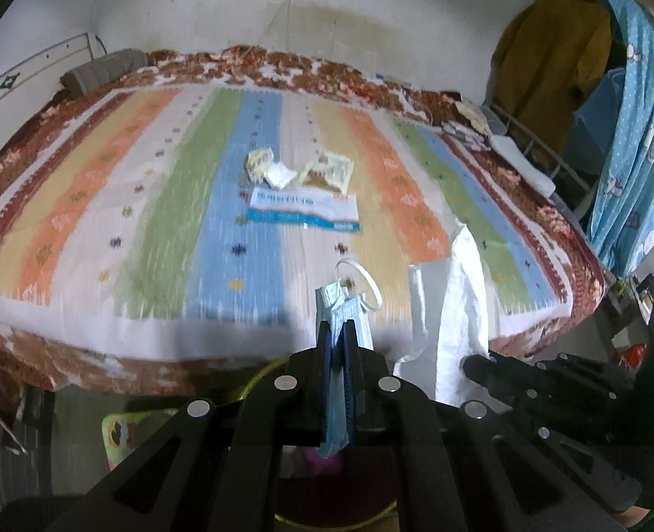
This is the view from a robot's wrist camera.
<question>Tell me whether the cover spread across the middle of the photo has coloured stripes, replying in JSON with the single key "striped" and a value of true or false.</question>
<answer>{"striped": true}</answer>
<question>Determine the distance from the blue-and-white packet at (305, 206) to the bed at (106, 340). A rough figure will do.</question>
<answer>359 mm</answer>
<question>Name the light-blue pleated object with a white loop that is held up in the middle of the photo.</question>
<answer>It is a disposable face mask.</answer>
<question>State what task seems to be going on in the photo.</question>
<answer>Grippers seem to be handling a face mask and a white bag, perhaps to pack or clear them away.</answer>
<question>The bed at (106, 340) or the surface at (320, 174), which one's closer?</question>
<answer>The bed at (106, 340)</answer>
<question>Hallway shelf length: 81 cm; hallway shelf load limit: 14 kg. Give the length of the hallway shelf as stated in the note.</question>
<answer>81 cm</answer>
